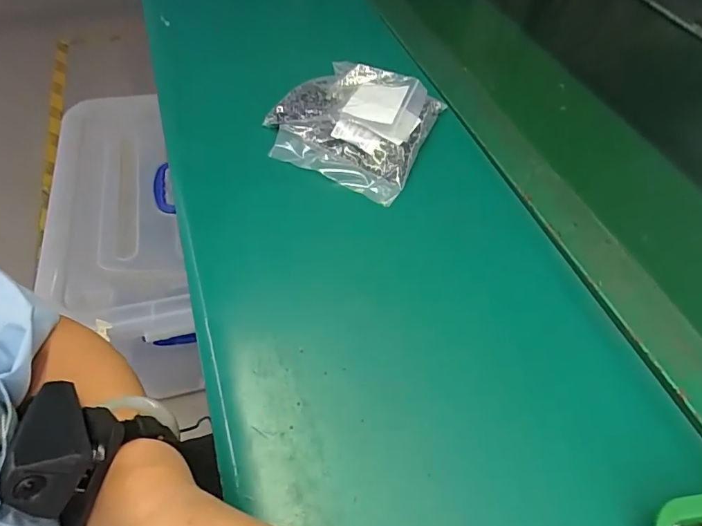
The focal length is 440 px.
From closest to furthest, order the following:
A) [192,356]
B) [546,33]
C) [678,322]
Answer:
[678,322]
[192,356]
[546,33]

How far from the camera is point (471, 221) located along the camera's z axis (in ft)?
1.412

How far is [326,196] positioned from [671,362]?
0.310 meters

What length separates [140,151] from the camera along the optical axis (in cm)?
101.3

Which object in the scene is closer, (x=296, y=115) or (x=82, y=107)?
(x=296, y=115)

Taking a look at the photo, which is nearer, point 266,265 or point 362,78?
point 362,78

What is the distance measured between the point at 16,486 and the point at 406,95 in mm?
411

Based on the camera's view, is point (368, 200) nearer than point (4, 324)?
No

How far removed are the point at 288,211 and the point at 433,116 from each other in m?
0.186

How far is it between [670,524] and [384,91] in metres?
0.398

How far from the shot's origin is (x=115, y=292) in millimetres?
733

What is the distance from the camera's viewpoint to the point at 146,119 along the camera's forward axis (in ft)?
3.357

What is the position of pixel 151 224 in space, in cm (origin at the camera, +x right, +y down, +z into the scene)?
(-36.4, -7.1, 81.2)

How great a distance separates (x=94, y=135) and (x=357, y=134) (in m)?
0.714

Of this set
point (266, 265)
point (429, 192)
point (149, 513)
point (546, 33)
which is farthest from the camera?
point (546, 33)

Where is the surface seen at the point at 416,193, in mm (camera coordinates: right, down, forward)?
(62, -66, 418)

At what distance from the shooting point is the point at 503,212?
0.418 metres

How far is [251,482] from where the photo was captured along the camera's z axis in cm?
25.5

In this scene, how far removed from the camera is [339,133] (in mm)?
423

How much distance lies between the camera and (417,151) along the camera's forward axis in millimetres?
433

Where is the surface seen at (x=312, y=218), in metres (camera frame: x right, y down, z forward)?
(-0.040, -0.047, 0.457)

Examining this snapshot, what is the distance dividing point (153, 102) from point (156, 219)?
0.364 m

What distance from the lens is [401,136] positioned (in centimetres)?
41.7
